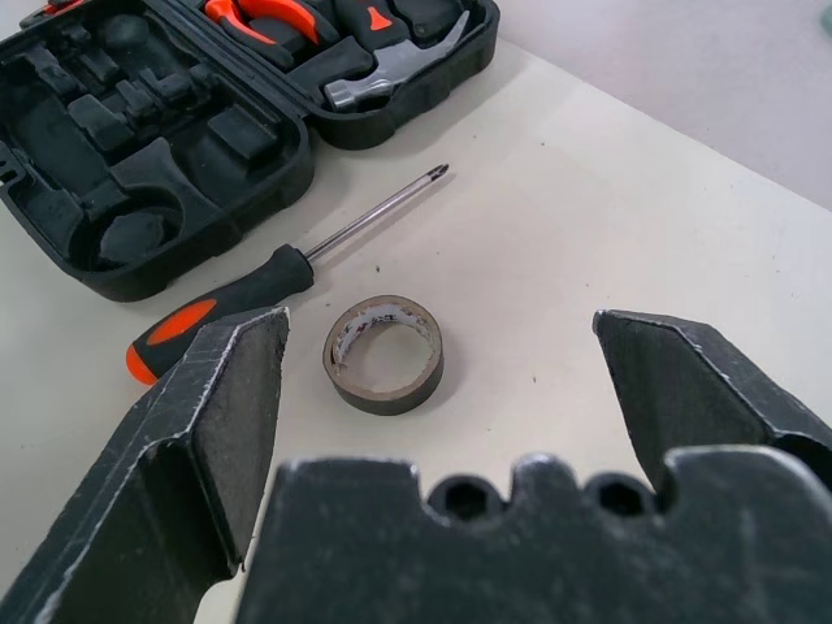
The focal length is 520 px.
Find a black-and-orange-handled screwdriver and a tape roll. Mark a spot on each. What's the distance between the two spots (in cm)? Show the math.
Black-and-orange-handled screwdriver: pixel (287, 273), depth ≈ 24.3 cm
Tape roll: pixel (385, 308), depth ≈ 23.3 cm
Gap in the image plane ≈ 4.9 cm
Depth gap = 24.3 - 23.3 = 1.0 cm
Total distance = √(gap in the image plane² + depth gap²) = √(4.9² + 1.0²) = 5.0 cm
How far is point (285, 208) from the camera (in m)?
0.282
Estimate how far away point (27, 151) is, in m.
0.297
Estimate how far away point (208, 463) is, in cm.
6.3
